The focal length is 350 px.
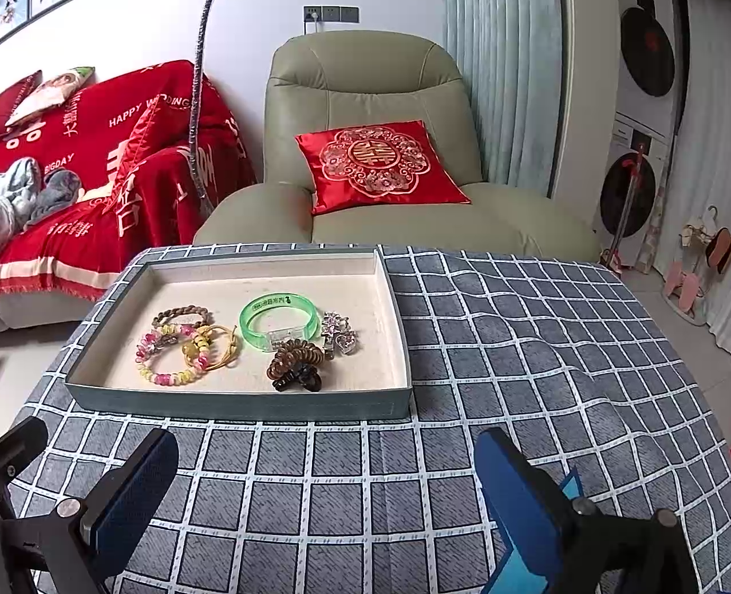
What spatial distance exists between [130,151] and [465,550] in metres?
1.211

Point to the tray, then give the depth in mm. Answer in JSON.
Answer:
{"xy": [242, 402], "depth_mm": 231}

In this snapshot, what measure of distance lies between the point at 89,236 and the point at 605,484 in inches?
48.05

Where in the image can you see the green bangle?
[276,321]

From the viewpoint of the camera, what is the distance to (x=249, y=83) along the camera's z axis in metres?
1.352

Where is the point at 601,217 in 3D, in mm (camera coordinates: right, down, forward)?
(1173, -415, 1425)

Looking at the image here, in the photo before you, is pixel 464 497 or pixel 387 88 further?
pixel 387 88

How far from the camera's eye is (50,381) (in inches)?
9.67

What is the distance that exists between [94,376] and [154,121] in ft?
2.987

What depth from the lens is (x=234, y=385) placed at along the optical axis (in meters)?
0.270

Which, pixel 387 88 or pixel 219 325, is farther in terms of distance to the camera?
pixel 387 88

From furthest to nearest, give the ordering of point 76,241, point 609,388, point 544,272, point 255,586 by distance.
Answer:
point 76,241 → point 544,272 → point 609,388 → point 255,586

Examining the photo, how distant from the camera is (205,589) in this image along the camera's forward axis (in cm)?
13.7

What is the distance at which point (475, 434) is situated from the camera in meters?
0.246

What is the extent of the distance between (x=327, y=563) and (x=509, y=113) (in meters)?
1.344

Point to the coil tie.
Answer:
(297,358)

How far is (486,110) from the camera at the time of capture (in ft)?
3.930

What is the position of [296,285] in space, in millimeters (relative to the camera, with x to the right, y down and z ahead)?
(-79, -14, 400)

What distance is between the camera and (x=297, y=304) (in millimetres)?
358

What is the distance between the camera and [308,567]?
0.159 metres
